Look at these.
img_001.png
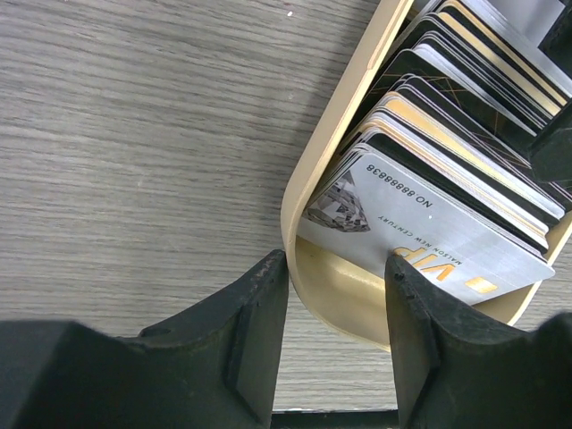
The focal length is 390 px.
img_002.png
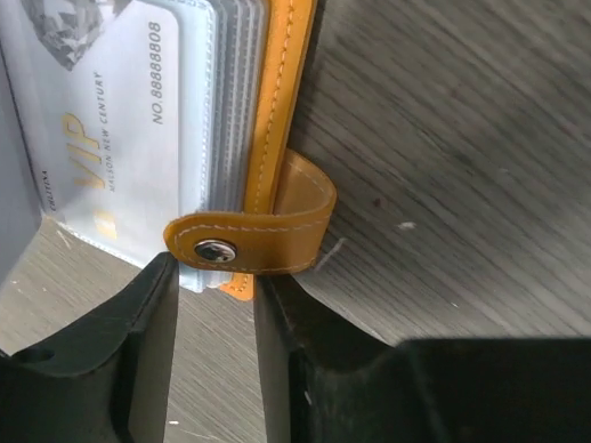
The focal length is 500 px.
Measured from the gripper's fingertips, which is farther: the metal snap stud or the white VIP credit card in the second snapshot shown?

the white VIP credit card

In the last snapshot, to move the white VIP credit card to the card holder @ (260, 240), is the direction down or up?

down

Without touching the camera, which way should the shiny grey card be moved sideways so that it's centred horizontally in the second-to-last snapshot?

left

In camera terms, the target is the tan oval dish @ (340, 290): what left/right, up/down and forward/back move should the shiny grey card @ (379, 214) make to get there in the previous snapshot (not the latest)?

left by 13 mm; down by 30 mm; forward by 20 mm

